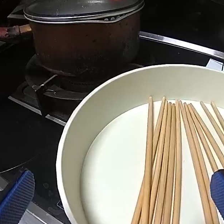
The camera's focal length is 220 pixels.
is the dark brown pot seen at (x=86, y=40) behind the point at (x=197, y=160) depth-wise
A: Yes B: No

A

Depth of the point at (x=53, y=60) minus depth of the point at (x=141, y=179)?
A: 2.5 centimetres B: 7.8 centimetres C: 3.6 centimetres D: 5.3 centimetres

B

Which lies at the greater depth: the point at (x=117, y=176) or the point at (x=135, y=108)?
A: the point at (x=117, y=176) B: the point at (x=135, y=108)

B

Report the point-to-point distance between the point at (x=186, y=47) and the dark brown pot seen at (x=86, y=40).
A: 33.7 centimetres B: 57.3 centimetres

A

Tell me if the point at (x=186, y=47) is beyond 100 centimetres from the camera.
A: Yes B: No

B

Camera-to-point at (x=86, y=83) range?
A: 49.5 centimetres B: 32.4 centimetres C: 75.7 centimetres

B

